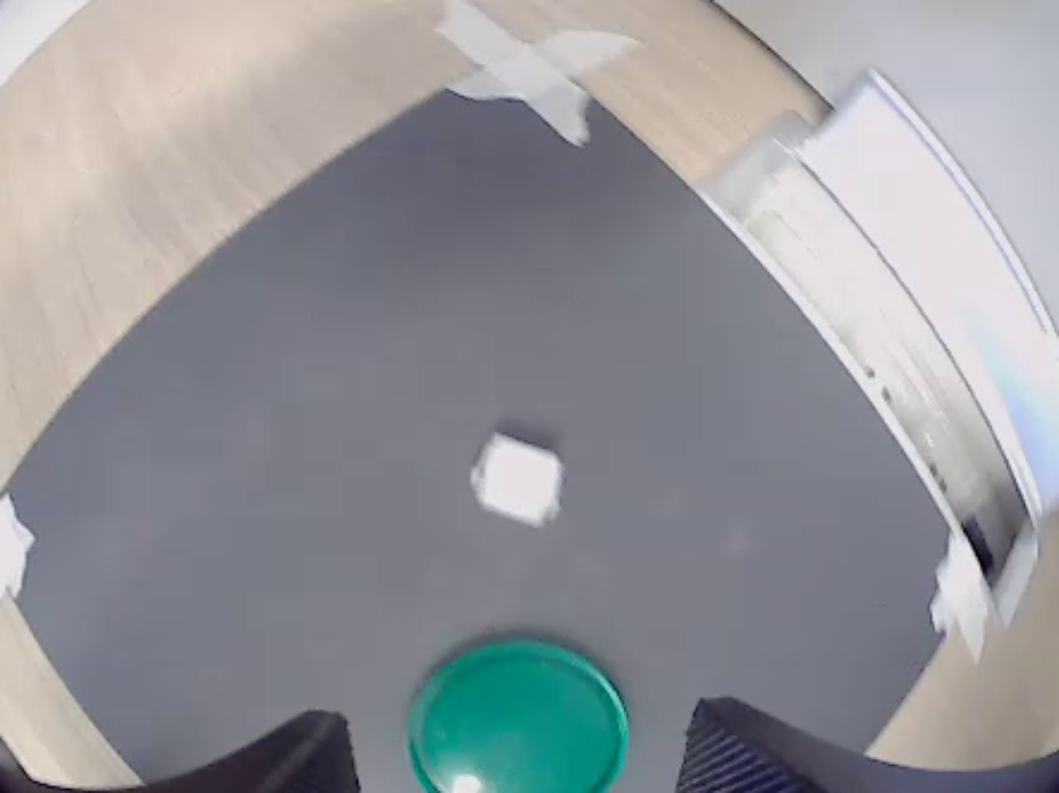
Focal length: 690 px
[INFO] the white terminal @ (519, 476) grip opening: 3 cm
